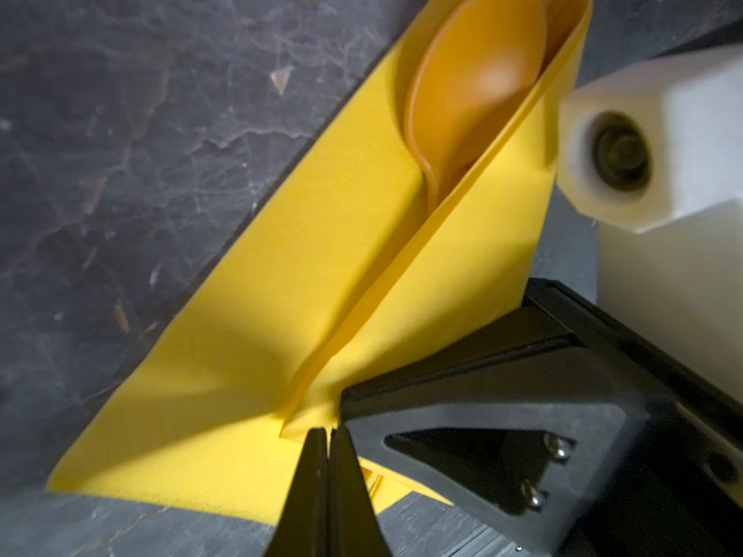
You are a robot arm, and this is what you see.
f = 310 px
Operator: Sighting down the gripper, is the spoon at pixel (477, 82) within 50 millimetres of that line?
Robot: No.
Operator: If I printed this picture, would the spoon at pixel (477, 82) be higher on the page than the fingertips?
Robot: Yes.
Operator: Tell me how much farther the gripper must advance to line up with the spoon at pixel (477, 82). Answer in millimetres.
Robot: 37 millimetres.
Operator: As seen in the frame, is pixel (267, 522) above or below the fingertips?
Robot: Below.
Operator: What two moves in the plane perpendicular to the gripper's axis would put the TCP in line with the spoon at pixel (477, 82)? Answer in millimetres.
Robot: Right 43 millimetres and up 92 millimetres.
